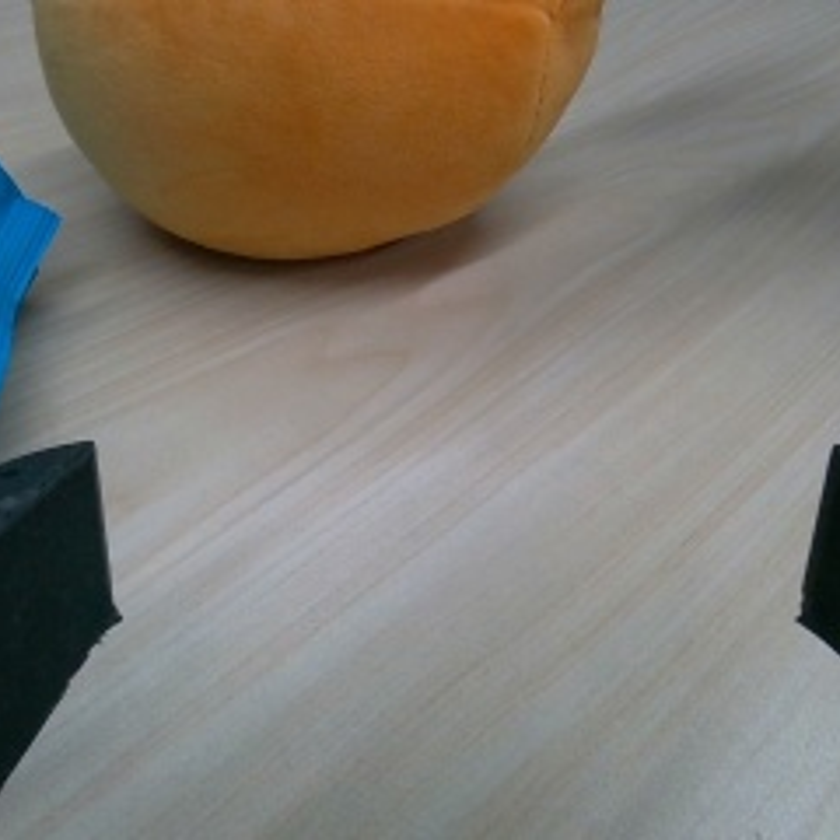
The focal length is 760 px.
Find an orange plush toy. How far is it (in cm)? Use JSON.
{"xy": [302, 127], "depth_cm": 17.3}
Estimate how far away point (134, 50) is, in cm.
16.4
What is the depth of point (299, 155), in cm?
17.8
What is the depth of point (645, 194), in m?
0.28
